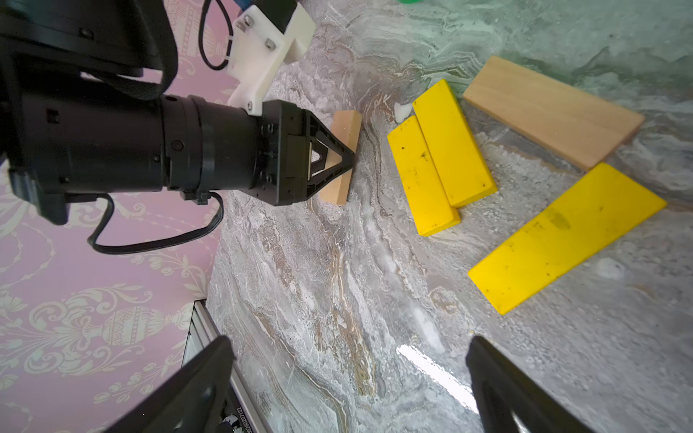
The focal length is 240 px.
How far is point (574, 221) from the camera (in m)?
0.129
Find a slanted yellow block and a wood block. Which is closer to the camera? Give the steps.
Slanted yellow block: at (463, 170), depth: about 17.2 cm
Wood block: at (578, 125), depth: about 13.2 cm
Depths: 13.2 < 17.2
Answer: wood block
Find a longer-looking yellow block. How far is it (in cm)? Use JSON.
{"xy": [607, 203], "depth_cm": 12.2}
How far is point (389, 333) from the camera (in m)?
0.215
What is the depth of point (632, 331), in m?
0.122
